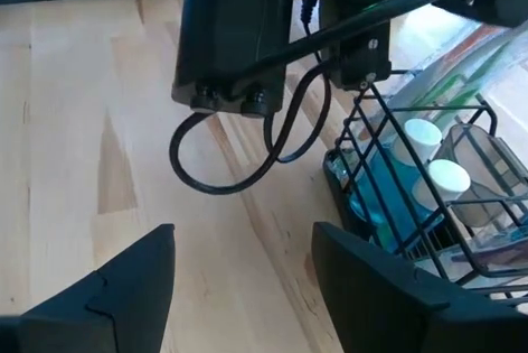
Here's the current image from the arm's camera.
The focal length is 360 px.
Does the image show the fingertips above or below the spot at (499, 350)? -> above
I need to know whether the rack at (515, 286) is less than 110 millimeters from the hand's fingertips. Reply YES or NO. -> NO
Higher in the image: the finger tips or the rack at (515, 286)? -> the finger tips
